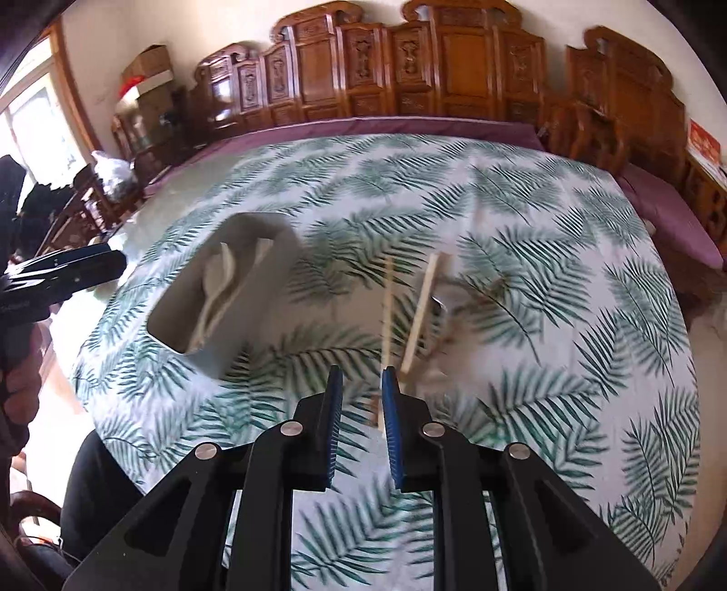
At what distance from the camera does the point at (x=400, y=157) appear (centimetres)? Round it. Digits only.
49
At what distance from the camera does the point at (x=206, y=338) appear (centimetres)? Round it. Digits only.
22
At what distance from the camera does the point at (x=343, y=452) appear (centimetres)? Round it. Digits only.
20
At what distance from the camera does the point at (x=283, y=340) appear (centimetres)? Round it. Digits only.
28
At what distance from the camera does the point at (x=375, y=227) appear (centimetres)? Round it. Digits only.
36
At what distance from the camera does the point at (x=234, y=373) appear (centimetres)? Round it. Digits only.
26
